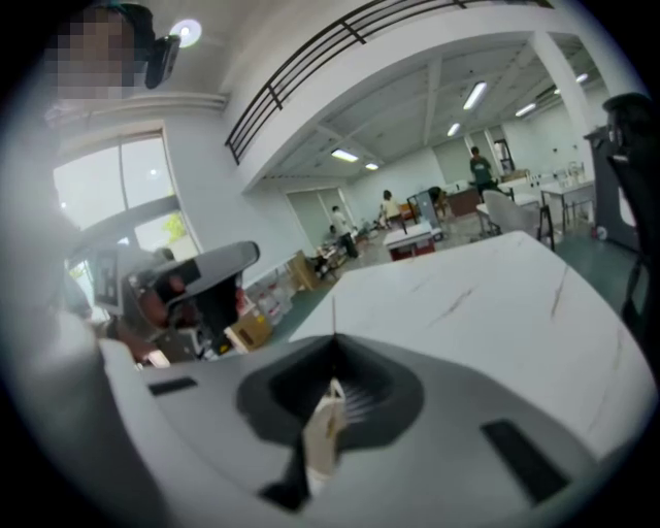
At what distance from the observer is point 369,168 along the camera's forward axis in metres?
5.98

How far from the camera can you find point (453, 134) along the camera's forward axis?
3.77m

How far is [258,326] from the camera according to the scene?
1.92m

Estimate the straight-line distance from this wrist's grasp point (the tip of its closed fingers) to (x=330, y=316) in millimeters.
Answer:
366

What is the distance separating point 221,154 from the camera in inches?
98.71

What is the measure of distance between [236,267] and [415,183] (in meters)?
7.01

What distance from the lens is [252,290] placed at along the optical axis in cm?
235.3

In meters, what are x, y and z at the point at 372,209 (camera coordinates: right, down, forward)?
(1.673, -2.237, 6.746)

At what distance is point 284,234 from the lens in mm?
3610

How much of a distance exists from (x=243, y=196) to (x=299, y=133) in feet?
6.00

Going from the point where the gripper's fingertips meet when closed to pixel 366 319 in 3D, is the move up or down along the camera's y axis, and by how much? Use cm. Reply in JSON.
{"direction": "down", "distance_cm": 9.8}

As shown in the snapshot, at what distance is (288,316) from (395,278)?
7.662ft

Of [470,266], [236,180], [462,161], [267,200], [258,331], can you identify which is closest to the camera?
[470,266]

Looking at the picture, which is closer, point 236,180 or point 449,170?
point 236,180

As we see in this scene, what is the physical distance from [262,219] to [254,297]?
1787mm

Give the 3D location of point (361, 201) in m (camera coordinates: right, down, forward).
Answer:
(1.162, -2.623, 6.759)

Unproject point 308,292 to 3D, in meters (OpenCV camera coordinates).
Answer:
(-0.540, 0.667, 3.009)

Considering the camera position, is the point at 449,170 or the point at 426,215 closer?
the point at 426,215

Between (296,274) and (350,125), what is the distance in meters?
3.30

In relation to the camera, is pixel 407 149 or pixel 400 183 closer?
pixel 407 149

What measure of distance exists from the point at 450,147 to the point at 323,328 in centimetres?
730.0

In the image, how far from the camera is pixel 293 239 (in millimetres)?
3818

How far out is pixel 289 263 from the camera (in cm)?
327.9

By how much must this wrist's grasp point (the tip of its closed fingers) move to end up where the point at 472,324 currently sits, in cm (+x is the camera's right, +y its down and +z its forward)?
(24.8, 6.2, 10.1)

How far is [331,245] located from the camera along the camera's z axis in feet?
16.26

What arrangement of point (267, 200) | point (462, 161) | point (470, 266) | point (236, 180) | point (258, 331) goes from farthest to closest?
point (462, 161)
point (267, 200)
point (236, 180)
point (258, 331)
point (470, 266)

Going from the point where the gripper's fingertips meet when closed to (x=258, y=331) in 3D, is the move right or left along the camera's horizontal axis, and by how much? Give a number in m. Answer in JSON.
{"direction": "left", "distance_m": 1.072}
